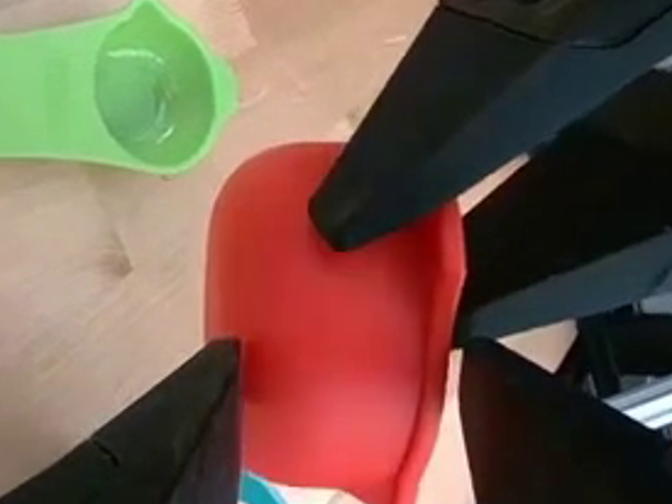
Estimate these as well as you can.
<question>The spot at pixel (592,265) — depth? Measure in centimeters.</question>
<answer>Roughly 12.1 centimeters from the viewpoint.</answer>
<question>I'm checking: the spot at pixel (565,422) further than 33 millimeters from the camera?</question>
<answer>Yep.</answer>
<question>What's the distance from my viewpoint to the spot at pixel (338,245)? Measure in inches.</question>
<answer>I'd say 4.3 inches.</answer>
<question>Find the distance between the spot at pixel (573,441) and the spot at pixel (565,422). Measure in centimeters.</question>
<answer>That's roughly 0.4 centimeters.</answer>
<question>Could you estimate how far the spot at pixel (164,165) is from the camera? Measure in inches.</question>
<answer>Estimated at 10.0 inches.</answer>
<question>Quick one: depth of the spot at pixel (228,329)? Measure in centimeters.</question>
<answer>Close to 11.4 centimeters.</answer>
